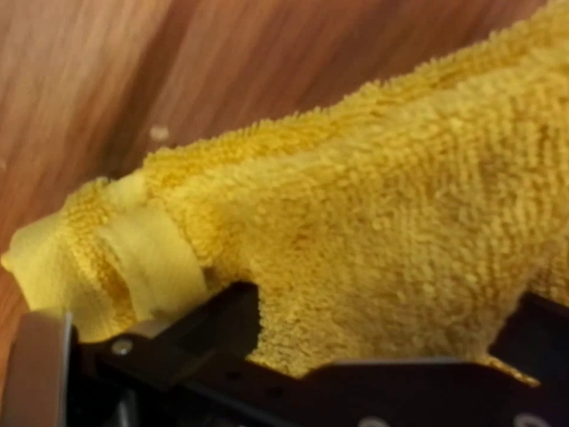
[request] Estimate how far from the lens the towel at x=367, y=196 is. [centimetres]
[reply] 11.9 cm
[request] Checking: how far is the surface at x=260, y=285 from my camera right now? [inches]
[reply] 5.3 in
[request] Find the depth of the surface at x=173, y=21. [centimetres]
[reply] 11.6 cm
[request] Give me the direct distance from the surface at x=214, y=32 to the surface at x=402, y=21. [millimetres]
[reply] 51 mm
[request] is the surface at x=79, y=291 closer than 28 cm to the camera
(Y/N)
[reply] Y
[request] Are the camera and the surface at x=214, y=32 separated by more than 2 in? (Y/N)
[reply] Y
